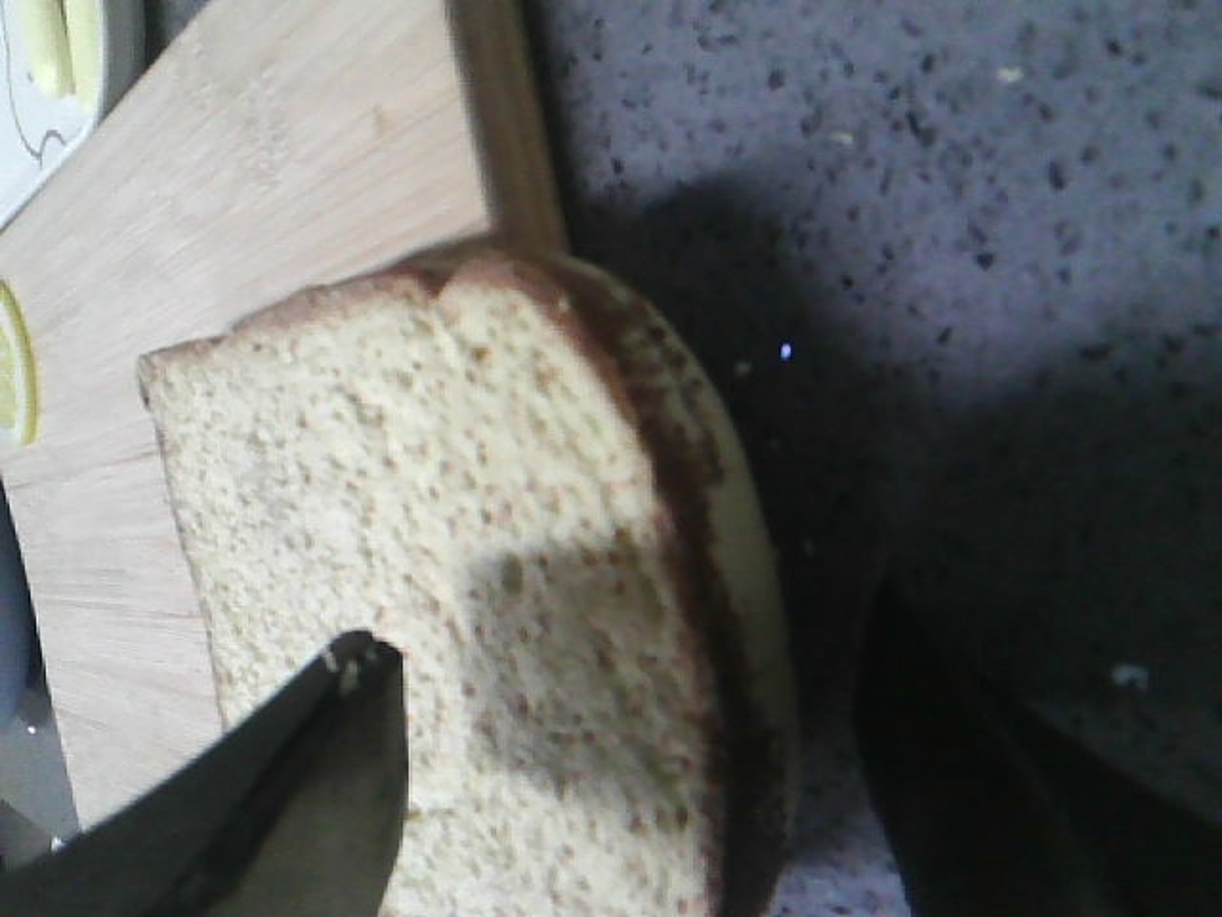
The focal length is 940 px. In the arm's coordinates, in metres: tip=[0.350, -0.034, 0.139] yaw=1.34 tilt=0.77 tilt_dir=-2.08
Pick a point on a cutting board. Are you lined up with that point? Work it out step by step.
Cutting board: at (308, 142)
Spot straight below the gripper: (629, 694)
Error right in the picture ≈ -0.092 m
Error up in the picture ≈ 0.077 m
Picture right, in the arm's axes = (cos(yaw), sin(yaw)) = (cos(1.34), sin(1.34)) = (0.229, 0.973)
Picture up, in the arm's axes = (-sin(yaw), cos(yaw)) = (-0.973, 0.229)
Move = error right × picture right + error up × picture up = -0.092 × (0.229, 0.973) + 0.077 × (-0.973, 0.229) = (-0.096, -0.072) m
Target = tip + move = (0.350, -0.034) + (-0.096, -0.072) = (0.254, -0.106) m
Distance to move = √((-0.096)² + (-0.072)²) = 0.120 m
Lined up (within 0.02 m)? 0.120 ≥ 0.02, so no
